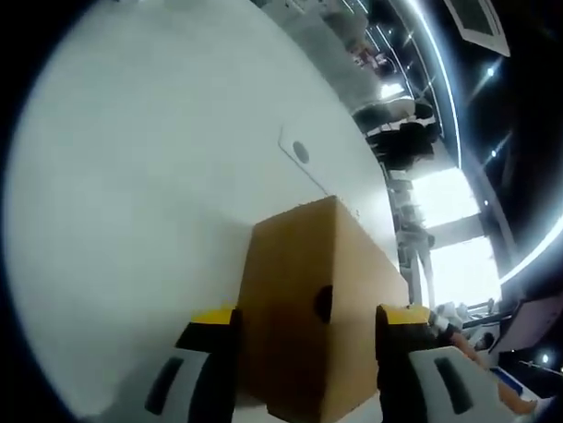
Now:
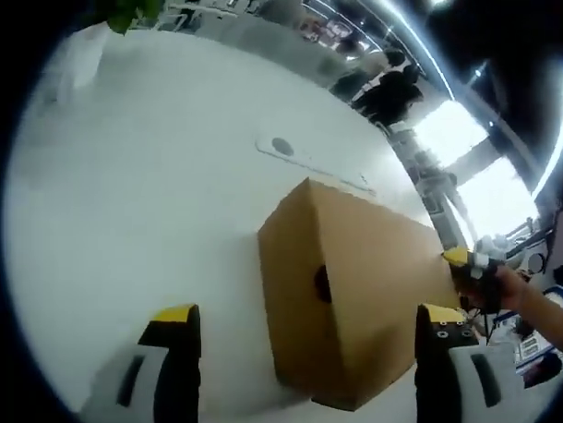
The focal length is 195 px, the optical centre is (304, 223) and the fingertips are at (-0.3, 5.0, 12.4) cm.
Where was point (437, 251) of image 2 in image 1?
[404, 303]
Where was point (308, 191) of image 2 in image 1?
[334, 209]
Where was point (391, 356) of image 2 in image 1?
[356, 384]
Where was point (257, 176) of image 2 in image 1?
[270, 171]
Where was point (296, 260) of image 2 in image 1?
[299, 270]
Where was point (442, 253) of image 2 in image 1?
[408, 305]
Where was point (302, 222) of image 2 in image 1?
[319, 235]
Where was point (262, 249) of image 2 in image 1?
[253, 245]
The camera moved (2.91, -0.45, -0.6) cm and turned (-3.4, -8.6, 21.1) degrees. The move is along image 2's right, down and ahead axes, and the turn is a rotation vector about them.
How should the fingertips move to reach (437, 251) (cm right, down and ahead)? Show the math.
Match in image 1: (404, 303)
Lens distortion: too large to triangulate
Depth ≈ 24.9 cm
Right of the camera ≈ 20.7 cm
Down from the camera ≈ 4.4 cm
From the fingertips = (right, down, depth) - fingertips = (20.7, 4.4, 24.9) - (-0.3, 5.0, 12.4) = (21.0, -0.6, 12.5) cm
If I closed now, would that point be between the fingertips? no
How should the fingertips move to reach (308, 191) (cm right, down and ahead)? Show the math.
Match in image 1: (334, 209)
Lens distortion: small
Without the rotation = (334, 209) rotated by (3.4, 8.6, -21.1) degrees = (355, 181)
Parallax in x = 355 - 308 = 47 px
Pixels from centre = 355 - 304 = 51 px
Depth = (focal length * move right - pixels from centre * move ahead) / parallax = (195 * 2.91 - 51 * (-0.6)) / 47 = (567.45 - (-30.6)) / 47 = 598.05 / 47 = 12.7 cm
Right of the camera = (x - centre x) * depth / focal length = (308 - 304) * 12.7 / 195 = 0.3 cm
Down from the camera = (y - centre y) * depth / focal length = (191 - 223) * 12.7 / 195 = -2.1 cm
From the fingertips = (right, down, depth) - fingertips = (0.3, -2.1, 12.7) - (-0.3, 5.0, 12.4) = (0.6, -7.1, 0.3) cm
If I closed now, would that point be between the fingertips? no
